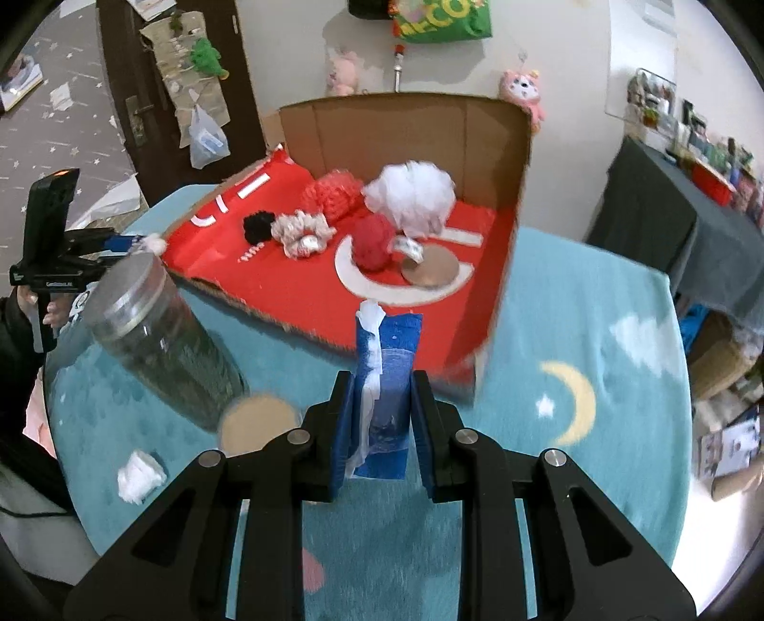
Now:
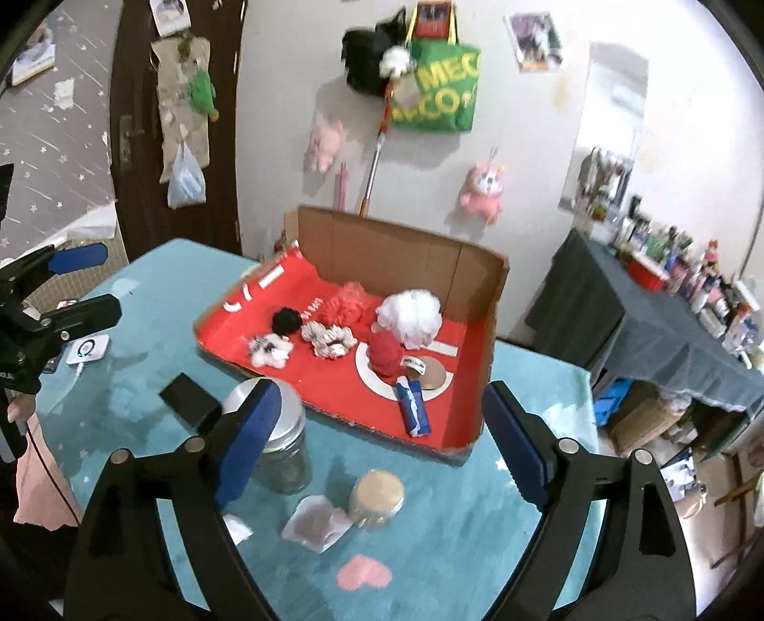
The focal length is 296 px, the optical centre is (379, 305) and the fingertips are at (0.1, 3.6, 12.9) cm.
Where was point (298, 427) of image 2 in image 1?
[146, 302]
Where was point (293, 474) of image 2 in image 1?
[193, 395]
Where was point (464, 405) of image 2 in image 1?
[479, 308]
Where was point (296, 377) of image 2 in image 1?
[258, 282]
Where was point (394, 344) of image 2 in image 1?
[380, 225]
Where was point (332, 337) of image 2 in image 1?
[298, 226]
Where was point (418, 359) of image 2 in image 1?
[413, 242]
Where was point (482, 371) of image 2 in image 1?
[507, 258]
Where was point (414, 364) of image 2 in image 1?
[404, 247]
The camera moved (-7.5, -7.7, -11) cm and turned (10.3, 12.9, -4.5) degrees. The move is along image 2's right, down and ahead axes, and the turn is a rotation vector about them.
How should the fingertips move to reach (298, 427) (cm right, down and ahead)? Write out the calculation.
In image 1: (146, 302)
Lens distortion: too large to triangulate
Depth ≈ 18.8 cm
Right of the camera ≈ -5.7 cm
Down from the camera ≈ 8.6 cm
Offset = (right, down, depth) - fingertips = (-5.7, 8.6, 18.8) - (0.1, 3.6, 12.9) = (-5.8, 5.0, 5.9) cm
Would the fingertips close on that exact spot? no
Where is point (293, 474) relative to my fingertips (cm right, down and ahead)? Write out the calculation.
In image 1: (193, 395)
Lens distortion: too large to triangulate
Depth ≈ 21.2 cm
Right of the camera ≈ -7.2 cm
Down from the camera ≈ 14.3 cm
Offset = (right, down, depth) - fingertips = (-7.2, 14.3, 21.2) - (0.1, 3.6, 12.9) = (-7.3, 10.7, 8.3) cm
Would the fingertips close on that exact spot? no
